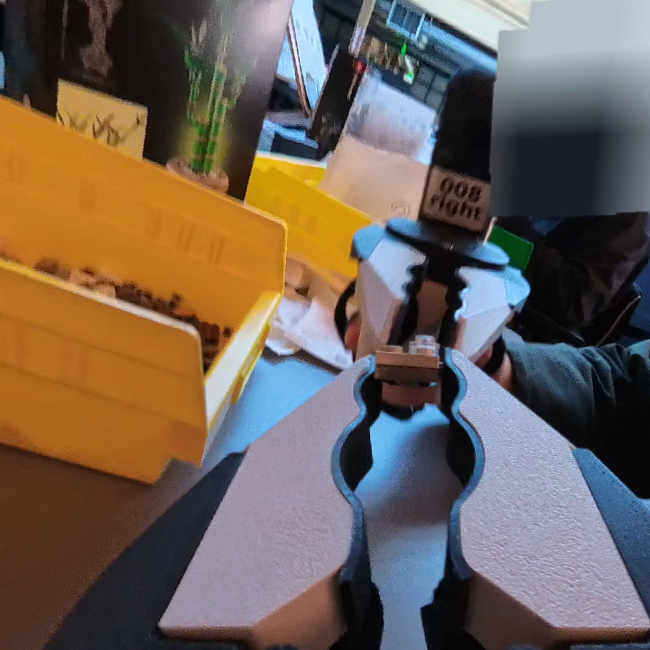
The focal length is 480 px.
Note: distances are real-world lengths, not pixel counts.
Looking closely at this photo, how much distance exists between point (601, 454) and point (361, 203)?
46.3 cm

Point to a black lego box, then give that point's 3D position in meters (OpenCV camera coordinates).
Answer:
(143, 30), at (-0.130, -0.219, 0.441)

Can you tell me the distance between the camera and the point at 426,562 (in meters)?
0.260

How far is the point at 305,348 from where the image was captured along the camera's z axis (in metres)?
0.435

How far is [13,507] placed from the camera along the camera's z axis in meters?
0.225

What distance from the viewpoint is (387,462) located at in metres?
0.338

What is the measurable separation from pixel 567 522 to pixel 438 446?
12.81 inches

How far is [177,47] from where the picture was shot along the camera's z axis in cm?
46.1

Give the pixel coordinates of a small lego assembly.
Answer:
[408, 360]

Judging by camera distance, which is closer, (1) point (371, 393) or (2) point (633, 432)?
(1) point (371, 393)

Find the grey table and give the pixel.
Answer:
(278, 404)

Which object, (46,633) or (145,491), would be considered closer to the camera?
(46,633)

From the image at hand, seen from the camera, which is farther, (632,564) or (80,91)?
(80,91)

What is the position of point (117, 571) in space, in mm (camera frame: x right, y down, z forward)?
(-31, 38, 74)

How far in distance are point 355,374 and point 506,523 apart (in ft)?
0.190

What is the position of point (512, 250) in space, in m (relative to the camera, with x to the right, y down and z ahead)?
(0.361, -0.137, 0.884)

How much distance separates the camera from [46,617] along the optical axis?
0.186 meters

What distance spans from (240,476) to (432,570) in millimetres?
219

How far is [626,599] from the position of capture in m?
0.055

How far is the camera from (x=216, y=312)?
1.364 feet
